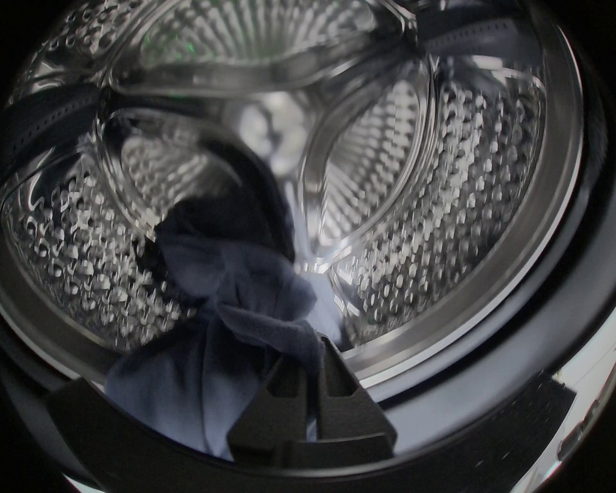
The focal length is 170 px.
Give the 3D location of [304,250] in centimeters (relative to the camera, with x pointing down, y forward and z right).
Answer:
(0.8, 30.1, -0.6)

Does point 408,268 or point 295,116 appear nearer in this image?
point 295,116

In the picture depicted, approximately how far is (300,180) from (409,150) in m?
0.21

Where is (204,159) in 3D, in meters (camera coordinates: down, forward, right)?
(-0.108, 0.173, -0.130)

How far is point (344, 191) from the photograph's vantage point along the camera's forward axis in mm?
256

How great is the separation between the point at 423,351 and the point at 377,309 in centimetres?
14.4

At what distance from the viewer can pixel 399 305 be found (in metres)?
0.22

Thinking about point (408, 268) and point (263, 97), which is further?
point (408, 268)

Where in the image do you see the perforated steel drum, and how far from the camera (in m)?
[449,193], 0.195 m

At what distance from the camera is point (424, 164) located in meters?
0.24

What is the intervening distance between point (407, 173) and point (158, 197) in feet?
1.36

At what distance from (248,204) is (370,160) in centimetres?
19.9

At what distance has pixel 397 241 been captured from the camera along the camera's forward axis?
0.27 meters

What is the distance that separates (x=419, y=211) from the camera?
0.24 metres

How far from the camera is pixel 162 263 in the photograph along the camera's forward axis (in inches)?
7.93

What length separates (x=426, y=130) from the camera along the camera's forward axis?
8.03 inches

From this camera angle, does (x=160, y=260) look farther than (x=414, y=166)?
No

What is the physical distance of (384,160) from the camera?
0.810 ft
